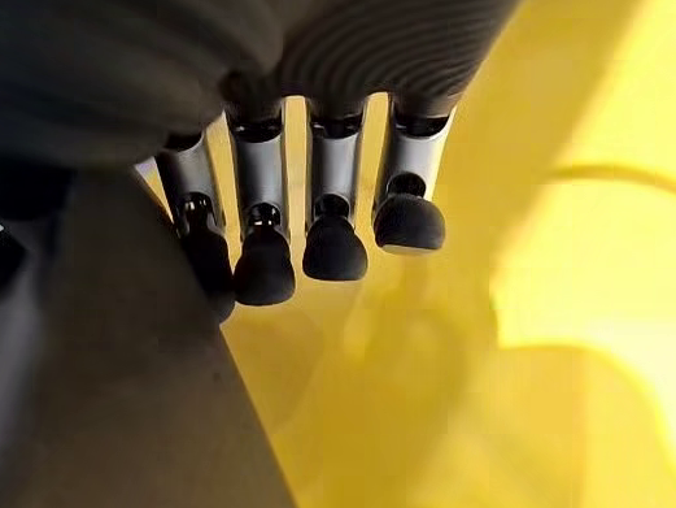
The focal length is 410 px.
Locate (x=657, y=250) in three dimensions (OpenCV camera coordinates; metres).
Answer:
(0.130, -0.001, 0.179)

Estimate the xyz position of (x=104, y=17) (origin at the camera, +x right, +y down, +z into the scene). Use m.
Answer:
(-0.028, -0.028, 0.047)

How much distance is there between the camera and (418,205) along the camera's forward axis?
0.373ft

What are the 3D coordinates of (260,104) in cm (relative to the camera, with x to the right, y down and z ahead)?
(-1.6, -3.0, 8.3)

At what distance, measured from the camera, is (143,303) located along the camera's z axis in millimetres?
70

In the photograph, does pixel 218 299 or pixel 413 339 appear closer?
pixel 218 299

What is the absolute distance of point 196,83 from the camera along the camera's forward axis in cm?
6.3

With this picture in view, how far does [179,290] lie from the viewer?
0.08 m

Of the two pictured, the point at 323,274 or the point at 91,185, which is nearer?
the point at 91,185

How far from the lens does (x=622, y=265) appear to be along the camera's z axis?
0.584 feet

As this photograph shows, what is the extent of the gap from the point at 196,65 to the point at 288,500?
0.295 ft

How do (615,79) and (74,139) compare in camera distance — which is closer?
(74,139)

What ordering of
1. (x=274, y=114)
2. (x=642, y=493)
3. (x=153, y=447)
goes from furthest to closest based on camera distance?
(x=642, y=493)
(x=274, y=114)
(x=153, y=447)

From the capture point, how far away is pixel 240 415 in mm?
79

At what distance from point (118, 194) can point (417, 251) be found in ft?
0.25

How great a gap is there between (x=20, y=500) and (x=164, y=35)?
0.06m

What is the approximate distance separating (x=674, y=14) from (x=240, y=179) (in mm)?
227

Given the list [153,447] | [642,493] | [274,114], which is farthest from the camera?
[642,493]

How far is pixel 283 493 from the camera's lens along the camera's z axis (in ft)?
0.27

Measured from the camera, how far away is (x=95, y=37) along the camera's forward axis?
0.161 ft

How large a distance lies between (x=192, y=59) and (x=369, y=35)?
0.093ft

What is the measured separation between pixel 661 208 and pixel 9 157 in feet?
0.71

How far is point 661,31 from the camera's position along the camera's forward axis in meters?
0.21
